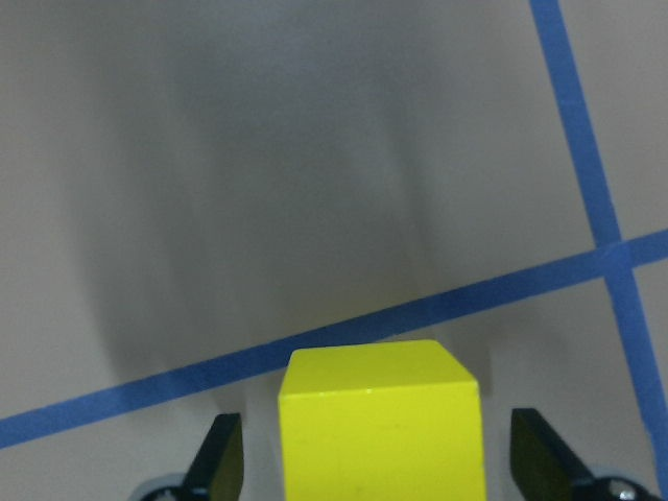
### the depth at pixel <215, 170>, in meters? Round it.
0.17 meters

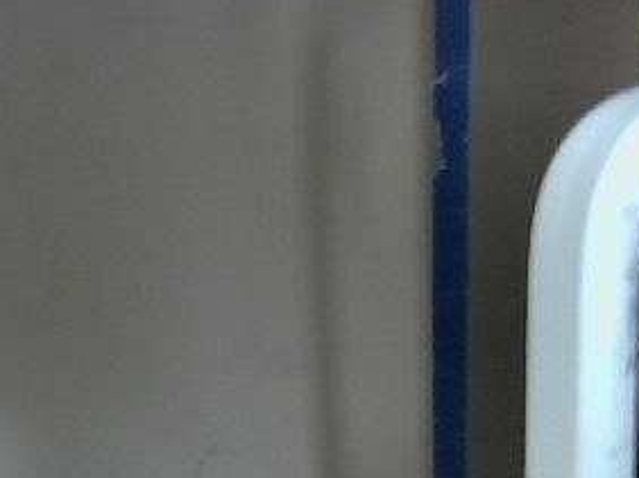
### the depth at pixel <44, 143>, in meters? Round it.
0.25 meters

